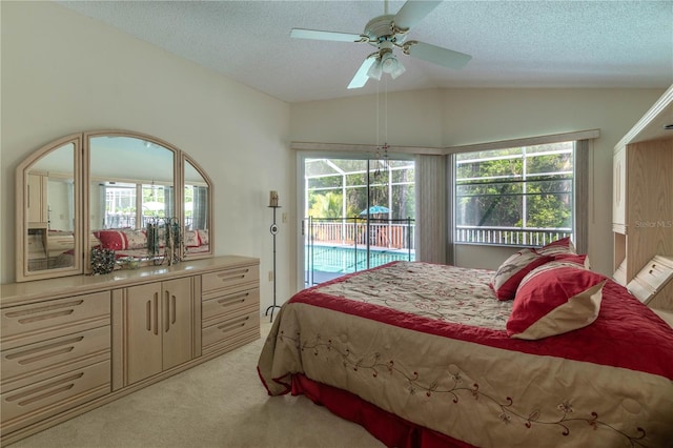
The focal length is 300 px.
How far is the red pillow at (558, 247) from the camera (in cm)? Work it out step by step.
Edges: (536, 249), (575, 248)
True size ≈ 28.2 cm
Size in the image = √((575 − 536)² + (249 − 248)²) = 39 px
Depth = focal length × true size / size in the image = 300 × 28.2 / 39 = 216.9 cm
